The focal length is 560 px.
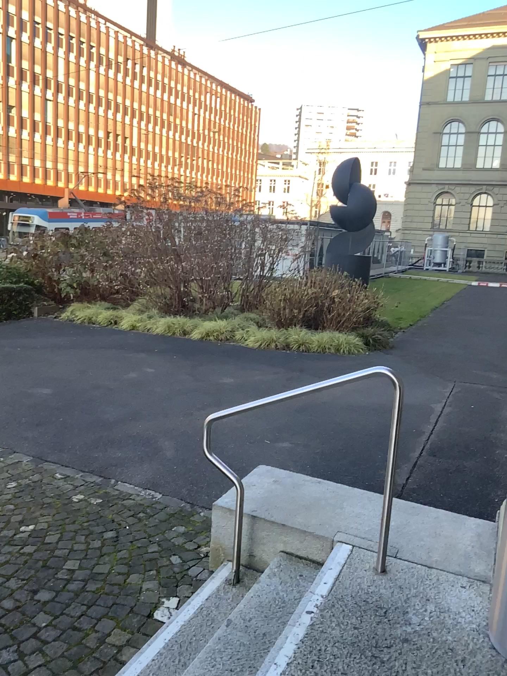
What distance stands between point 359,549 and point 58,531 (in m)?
1.95

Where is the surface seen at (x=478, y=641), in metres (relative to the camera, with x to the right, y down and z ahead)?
(0.90, 1.24, 2.23)

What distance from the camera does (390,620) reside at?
2342 millimetres

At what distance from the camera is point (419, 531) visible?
10.1ft

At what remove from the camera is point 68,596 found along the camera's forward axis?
9.78 ft

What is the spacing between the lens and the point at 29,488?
417 centimetres

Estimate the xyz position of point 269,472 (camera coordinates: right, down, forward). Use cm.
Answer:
(11, 94, 370)

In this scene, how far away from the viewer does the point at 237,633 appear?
2410 millimetres

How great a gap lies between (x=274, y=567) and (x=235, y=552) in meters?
0.28

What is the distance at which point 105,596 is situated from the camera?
299cm

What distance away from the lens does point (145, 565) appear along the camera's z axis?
3.29m

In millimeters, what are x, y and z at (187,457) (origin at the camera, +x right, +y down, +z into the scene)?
(-566, 1099, 4891)

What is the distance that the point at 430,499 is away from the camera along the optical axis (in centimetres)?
445

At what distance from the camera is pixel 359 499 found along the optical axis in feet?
11.2
